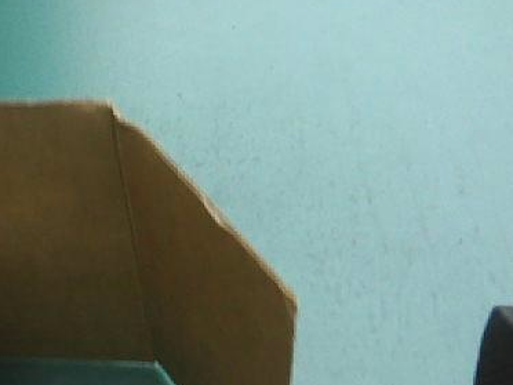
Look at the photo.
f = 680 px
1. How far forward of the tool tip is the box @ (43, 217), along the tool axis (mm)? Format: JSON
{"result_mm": 174}
